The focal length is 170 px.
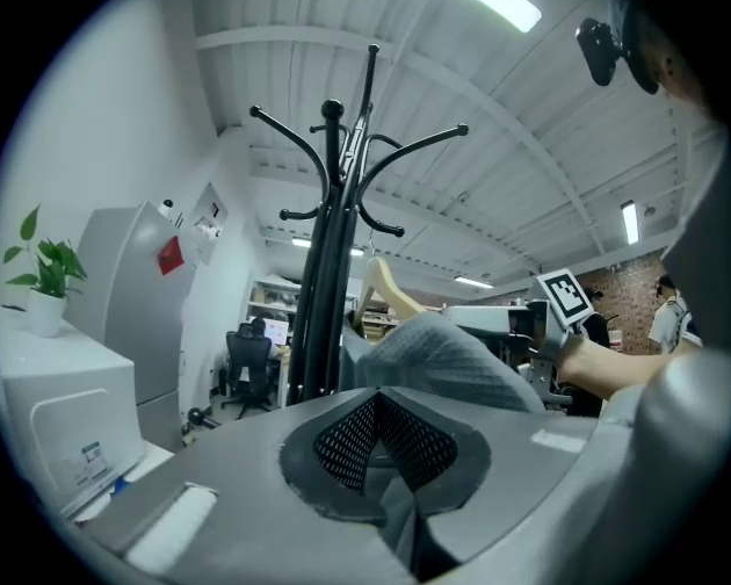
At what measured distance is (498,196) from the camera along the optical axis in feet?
5.438

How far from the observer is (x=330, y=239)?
0.216 m

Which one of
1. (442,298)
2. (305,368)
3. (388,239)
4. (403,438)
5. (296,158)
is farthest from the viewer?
(442,298)

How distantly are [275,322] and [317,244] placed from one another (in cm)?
264.7

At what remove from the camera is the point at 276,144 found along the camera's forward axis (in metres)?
1.401

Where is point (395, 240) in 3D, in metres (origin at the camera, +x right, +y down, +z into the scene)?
(0.537, -0.945, 3.093)

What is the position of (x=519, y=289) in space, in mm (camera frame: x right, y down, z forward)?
(3576, -78, 3280)

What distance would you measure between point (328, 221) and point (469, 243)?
3232 mm

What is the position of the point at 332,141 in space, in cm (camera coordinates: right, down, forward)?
(-3.5, -15.6, 14.6)

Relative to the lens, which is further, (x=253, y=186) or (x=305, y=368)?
(x=253, y=186)

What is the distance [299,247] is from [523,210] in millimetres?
3989

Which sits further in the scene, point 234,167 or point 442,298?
point 442,298

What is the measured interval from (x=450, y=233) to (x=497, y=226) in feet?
2.417

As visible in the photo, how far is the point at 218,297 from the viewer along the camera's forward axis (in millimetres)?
1697

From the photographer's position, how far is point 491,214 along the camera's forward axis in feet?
6.449

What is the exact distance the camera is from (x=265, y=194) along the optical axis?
6.978 ft

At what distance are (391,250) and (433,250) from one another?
0.822m

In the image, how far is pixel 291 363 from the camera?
0.183 metres

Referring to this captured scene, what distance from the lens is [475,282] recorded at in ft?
11.204

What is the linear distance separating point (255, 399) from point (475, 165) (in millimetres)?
3716

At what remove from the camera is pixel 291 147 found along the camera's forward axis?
1.459m

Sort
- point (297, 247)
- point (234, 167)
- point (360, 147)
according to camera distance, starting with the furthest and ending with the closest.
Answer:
point (297, 247), point (234, 167), point (360, 147)
